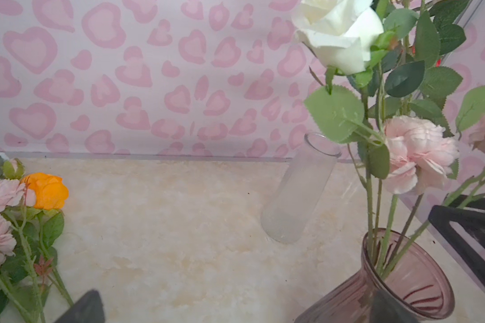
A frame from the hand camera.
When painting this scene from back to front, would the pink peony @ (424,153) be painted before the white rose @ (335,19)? yes
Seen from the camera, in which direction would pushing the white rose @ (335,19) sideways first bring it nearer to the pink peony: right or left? right
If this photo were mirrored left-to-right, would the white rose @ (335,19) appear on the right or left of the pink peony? right
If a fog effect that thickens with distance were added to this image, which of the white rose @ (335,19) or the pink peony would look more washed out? the pink peony
